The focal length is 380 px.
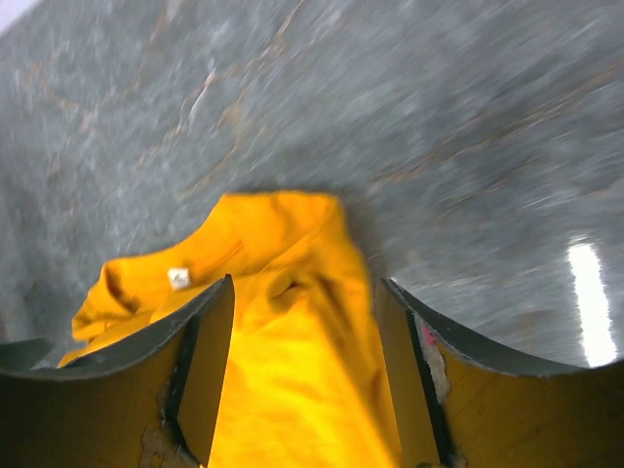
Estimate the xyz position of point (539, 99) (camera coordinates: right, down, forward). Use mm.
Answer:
(92, -54, 152)

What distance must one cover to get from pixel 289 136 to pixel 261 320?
0.099 meters

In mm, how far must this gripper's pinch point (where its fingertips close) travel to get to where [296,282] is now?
40

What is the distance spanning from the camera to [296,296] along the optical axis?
184mm

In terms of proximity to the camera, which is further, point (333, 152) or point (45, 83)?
point (45, 83)

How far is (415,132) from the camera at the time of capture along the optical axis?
17.7 cm

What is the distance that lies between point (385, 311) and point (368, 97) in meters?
0.106

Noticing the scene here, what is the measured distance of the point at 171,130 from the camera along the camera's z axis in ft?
0.814

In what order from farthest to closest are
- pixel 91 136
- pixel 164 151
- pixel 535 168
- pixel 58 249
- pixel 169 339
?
pixel 58 249, pixel 91 136, pixel 164 151, pixel 535 168, pixel 169 339

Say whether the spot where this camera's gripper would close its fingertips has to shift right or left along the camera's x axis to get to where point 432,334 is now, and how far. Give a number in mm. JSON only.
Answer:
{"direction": "right", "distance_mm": 31}

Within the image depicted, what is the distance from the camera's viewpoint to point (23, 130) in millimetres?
330

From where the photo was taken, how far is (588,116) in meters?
0.146

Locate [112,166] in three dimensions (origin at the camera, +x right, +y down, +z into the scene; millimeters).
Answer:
(-147, -51, 281)

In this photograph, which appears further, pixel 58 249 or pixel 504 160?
pixel 58 249

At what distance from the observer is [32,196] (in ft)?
1.119

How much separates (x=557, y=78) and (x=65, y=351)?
42.7 centimetres

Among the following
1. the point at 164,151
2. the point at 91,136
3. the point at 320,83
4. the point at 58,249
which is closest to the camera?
the point at 320,83

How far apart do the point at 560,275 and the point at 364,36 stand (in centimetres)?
13.9

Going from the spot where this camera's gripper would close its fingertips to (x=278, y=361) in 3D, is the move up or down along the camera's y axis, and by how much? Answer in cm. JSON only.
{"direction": "down", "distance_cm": 4.4}

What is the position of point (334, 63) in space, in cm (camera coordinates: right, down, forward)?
(1.2, -8.5, 19.0)

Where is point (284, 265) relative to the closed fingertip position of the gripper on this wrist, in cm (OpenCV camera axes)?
(-1.1, -0.5, 4.4)

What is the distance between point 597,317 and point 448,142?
3.73 inches

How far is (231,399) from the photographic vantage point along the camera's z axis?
221mm

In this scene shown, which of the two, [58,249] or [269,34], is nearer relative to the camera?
[269,34]

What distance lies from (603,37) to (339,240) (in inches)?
5.11

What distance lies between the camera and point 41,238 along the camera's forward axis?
34.6 centimetres

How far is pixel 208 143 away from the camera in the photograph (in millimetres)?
236
